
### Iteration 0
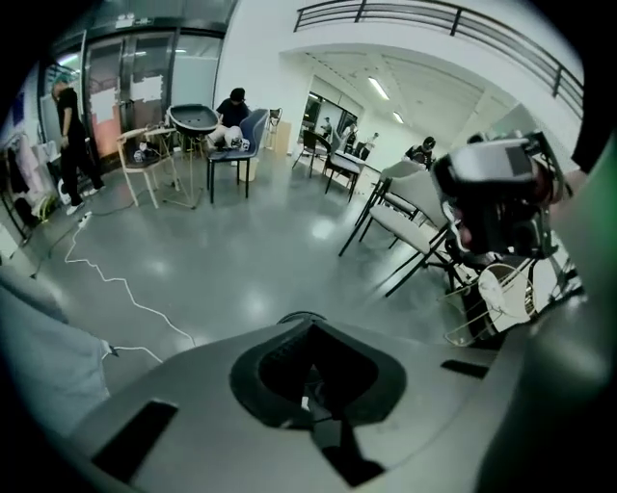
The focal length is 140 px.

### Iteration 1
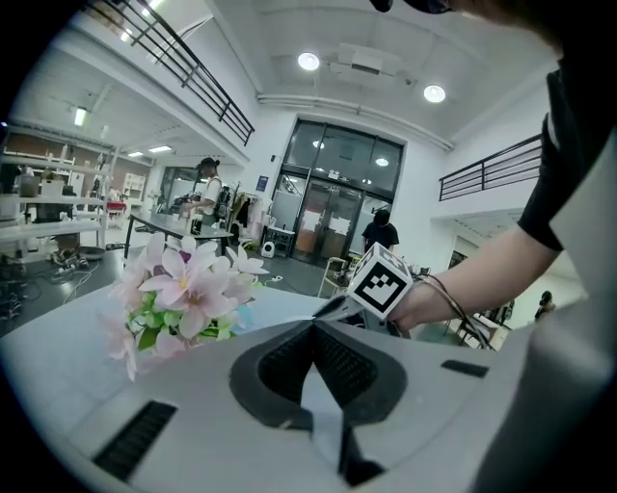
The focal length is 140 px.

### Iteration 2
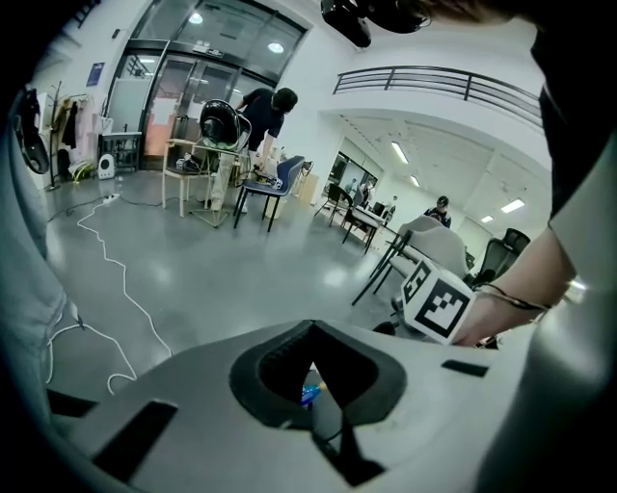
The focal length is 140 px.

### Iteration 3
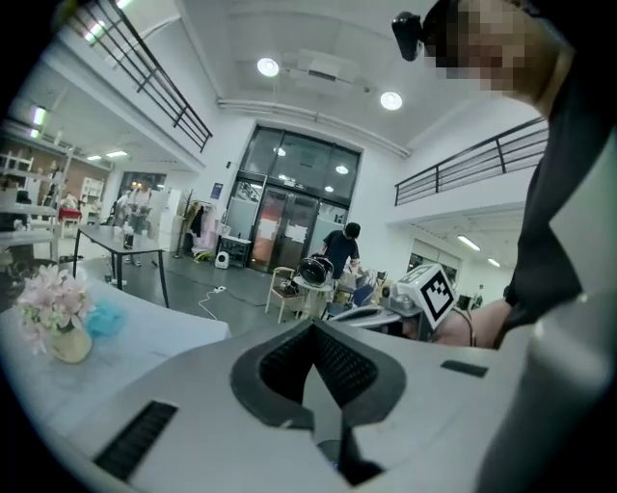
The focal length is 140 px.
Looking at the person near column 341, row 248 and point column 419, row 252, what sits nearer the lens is the person near column 341, row 248.
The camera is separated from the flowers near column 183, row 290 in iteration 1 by 0.103m.
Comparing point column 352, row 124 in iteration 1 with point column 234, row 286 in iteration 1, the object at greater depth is point column 352, row 124 in iteration 1.
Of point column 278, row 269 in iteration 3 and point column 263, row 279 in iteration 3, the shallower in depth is point column 278, row 269 in iteration 3.
